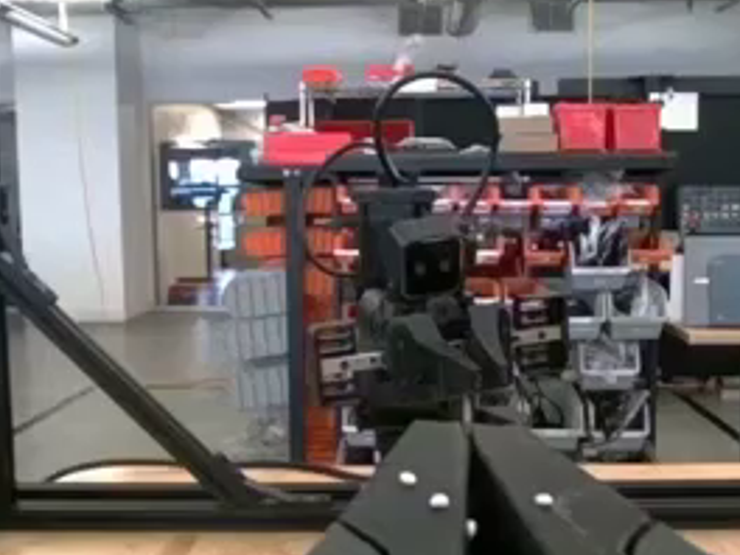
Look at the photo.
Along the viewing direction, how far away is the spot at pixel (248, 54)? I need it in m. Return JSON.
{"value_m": 5.00}
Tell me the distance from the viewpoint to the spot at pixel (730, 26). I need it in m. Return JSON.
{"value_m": 4.70}
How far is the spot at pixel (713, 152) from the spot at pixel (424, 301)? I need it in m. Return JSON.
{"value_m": 3.30}
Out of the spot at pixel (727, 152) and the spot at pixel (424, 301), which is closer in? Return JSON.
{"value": "spot at pixel (424, 301)"}
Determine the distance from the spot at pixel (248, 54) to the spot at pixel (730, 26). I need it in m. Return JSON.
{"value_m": 2.56}
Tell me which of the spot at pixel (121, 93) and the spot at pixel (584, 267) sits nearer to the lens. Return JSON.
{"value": "spot at pixel (584, 267)"}
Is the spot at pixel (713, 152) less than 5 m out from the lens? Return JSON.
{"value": true}
